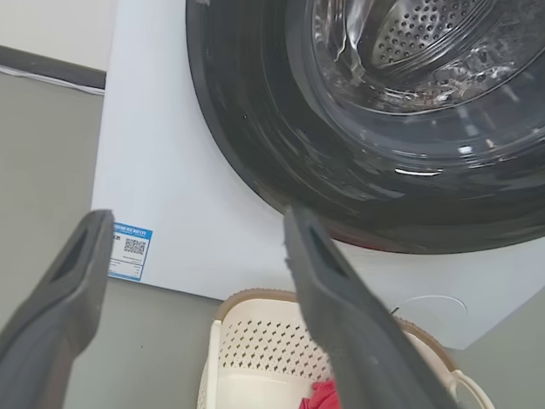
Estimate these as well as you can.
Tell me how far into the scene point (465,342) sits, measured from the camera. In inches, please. 28.7 inches
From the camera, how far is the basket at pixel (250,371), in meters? 0.580 meters
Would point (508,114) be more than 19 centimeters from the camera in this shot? yes
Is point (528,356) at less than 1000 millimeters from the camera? yes
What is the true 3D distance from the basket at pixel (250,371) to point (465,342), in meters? 0.358 meters
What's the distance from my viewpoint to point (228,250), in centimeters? 56.4 centimeters
